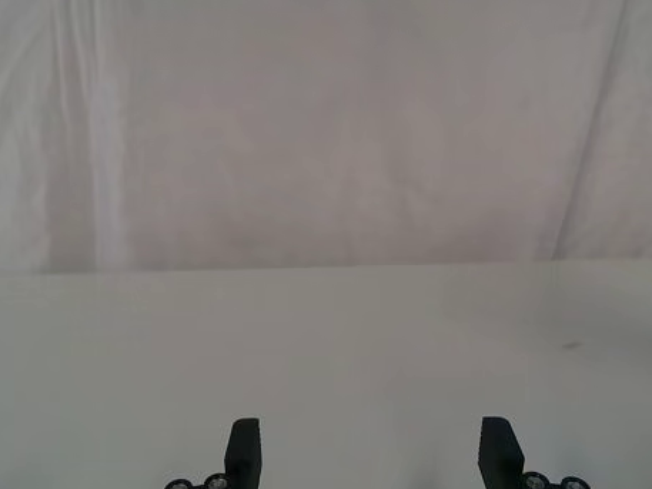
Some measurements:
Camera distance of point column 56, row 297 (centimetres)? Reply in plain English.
Around 52.0 cm.
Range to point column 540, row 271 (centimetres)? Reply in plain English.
Around 58.0 cm.
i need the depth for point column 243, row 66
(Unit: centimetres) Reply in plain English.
Estimated at 52.9 cm.
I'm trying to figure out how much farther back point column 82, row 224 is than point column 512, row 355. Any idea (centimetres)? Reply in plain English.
Around 15.0 cm, I think.
